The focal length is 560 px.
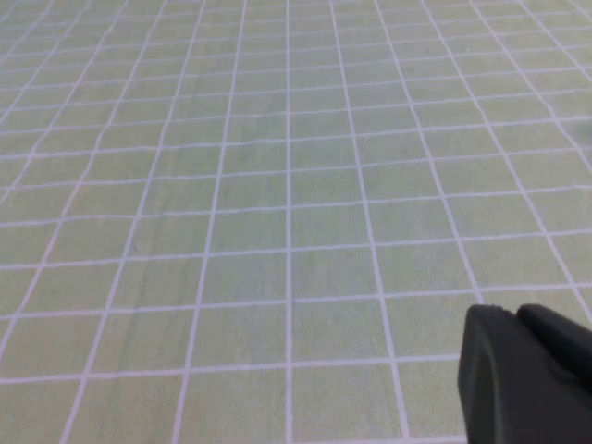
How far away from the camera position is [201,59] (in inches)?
21.70

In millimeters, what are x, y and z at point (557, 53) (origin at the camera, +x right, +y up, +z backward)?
(231, 154, -490)

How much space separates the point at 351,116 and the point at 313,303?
0.646 ft

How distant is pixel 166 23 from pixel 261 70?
181 mm

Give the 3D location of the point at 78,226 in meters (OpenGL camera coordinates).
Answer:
(-0.140, 0.003, -0.369)

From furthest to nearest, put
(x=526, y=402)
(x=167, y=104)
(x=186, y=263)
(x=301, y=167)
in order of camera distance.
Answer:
(x=167, y=104)
(x=301, y=167)
(x=186, y=263)
(x=526, y=402)

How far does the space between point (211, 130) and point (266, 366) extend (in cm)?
23.3

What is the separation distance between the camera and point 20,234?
0.367 meters

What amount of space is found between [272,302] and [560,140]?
24.0 centimetres

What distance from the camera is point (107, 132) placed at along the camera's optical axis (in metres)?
0.458

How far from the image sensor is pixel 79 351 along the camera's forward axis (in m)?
0.290

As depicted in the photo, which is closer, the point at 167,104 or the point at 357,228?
the point at 357,228

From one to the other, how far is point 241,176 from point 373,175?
3.64 inches

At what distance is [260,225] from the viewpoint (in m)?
0.355

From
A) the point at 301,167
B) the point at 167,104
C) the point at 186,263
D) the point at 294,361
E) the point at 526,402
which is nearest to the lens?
the point at 526,402

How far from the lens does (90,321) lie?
30.6 centimetres

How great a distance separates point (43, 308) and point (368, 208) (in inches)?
7.92

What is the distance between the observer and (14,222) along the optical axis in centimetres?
37.9

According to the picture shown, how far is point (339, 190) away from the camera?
37.5 cm

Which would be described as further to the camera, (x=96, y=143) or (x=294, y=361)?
(x=96, y=143)

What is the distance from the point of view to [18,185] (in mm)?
411

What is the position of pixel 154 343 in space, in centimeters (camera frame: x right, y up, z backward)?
(-7.2, -5.9, -29.1)
